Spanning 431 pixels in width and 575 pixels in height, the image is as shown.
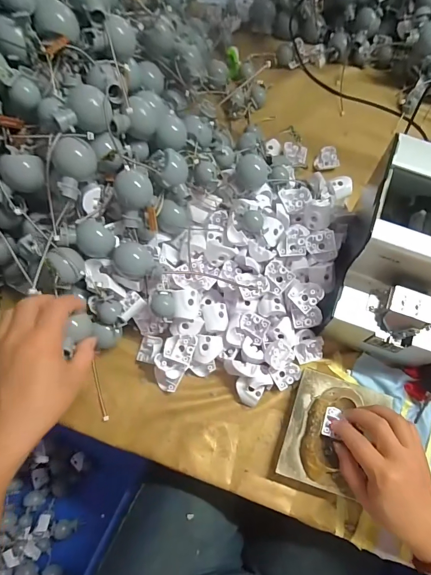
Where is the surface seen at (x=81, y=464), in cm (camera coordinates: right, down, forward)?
(-26.1, 35.4, 70.7)

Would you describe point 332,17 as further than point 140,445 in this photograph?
Yes

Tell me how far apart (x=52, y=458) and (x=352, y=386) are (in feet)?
2.023

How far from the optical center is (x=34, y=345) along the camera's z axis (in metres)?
0.299

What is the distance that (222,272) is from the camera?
0.419 m

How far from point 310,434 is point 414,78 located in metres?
0.561

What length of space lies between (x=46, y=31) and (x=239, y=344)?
343mm

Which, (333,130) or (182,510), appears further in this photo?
(333,130)

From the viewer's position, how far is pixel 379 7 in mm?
573

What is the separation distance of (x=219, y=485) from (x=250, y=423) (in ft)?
0.238

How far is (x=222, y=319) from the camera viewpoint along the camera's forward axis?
1.322 feet

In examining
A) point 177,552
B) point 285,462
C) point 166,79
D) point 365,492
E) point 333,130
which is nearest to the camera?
point 365,492

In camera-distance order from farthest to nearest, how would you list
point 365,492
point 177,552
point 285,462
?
point 177,552
point 285,462
point 365,492

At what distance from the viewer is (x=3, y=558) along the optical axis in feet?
2.126

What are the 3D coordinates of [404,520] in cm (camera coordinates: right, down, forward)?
(16.9, 20.9, 28.6)

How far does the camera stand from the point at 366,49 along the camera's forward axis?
24.18 inches

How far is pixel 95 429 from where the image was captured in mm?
387

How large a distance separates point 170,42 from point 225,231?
0.224 meters

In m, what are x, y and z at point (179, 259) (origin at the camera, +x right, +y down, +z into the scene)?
(-0.037, -0.027, 0.415)

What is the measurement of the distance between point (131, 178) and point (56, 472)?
2.014 feet

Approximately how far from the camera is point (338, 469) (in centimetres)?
33.8

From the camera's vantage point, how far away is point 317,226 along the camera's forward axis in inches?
16.47

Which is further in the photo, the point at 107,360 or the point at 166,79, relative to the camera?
the point at 166,79
